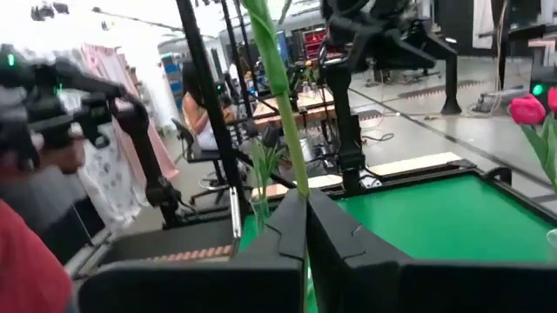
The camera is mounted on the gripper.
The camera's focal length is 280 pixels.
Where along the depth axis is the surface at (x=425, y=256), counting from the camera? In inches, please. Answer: 24.4in
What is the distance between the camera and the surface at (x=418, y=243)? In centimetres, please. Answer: 66.1cm
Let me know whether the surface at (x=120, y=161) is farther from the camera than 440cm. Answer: No
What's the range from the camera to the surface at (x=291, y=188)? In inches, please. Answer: 36.5in
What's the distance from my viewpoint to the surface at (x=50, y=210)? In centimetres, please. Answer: 245.0cm
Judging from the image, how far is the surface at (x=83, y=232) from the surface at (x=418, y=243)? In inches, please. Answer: 126.2in
